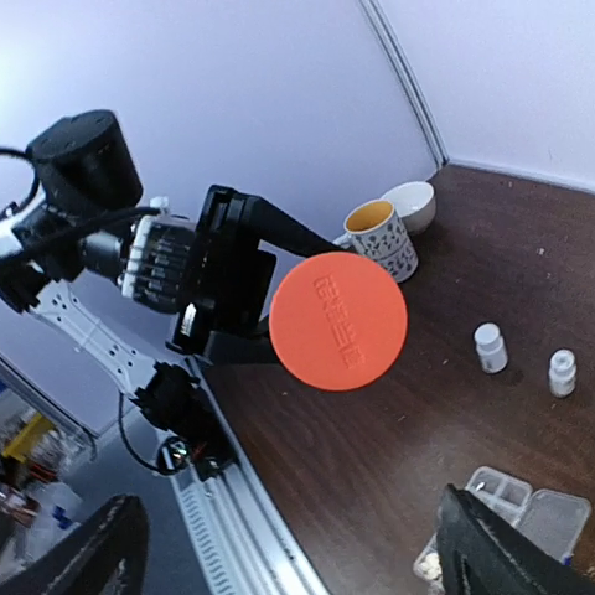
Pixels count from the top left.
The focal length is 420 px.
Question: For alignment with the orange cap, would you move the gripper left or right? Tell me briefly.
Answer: right

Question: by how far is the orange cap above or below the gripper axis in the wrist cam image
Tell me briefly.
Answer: Just 0.018m up.

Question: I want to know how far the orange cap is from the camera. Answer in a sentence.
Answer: It's 0.150m away.

